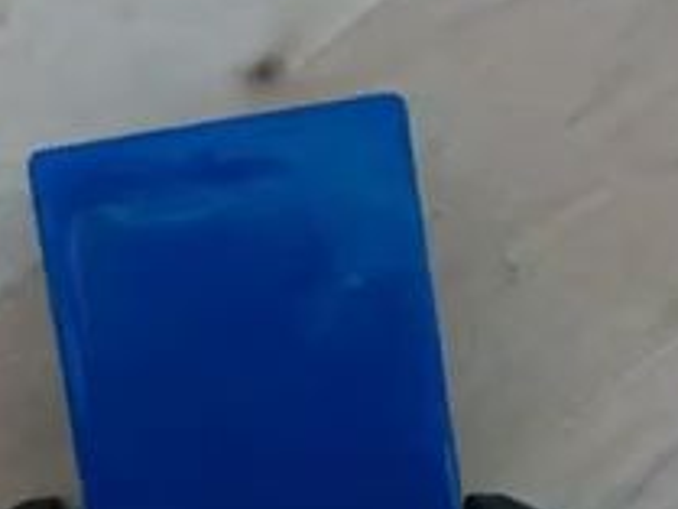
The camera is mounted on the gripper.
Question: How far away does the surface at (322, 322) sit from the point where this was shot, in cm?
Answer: Its depth is about 9.8cm.

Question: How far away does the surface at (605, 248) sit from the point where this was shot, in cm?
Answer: Its depth is about 11.8cm.

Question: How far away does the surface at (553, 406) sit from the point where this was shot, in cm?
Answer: Its depth is about 11.7cm.

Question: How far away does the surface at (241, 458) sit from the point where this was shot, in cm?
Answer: Its depth is about 9.6cm.

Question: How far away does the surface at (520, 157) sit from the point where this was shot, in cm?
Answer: Its depth is about 11.6cm.

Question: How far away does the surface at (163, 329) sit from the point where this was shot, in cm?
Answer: Its depth is about 9.6cm.

